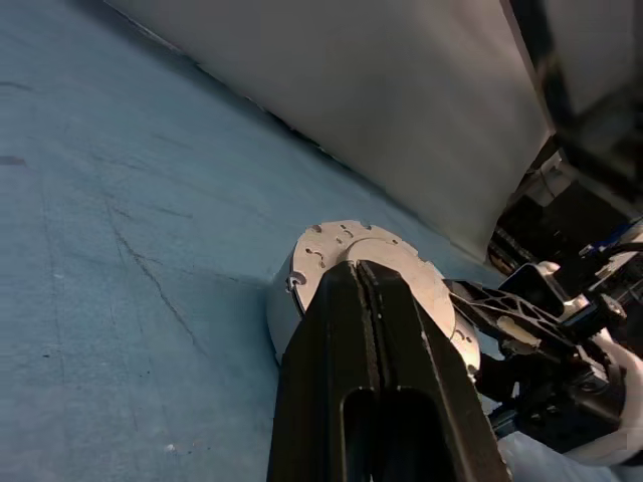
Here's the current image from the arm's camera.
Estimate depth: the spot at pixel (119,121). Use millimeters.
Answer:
240
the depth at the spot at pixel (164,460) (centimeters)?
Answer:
10.6
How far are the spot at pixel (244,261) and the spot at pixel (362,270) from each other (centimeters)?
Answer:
13.7
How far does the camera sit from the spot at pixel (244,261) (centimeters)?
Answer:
21.6
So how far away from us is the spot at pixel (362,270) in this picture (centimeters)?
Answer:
8.9
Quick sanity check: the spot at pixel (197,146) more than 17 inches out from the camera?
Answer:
No
